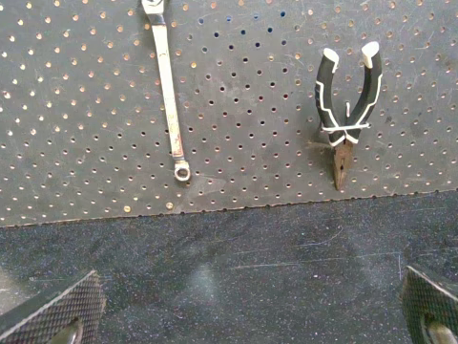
[request] Can you confirm the jaws are lined up with the wrench at <166, 86> to within 5cm? Answer yes or no.
[reply] No
[request] Quick check: fingertips to the wrench at <166, 86>, along the approach axis, how far? [cm] Just the number.
[reply] 24.2
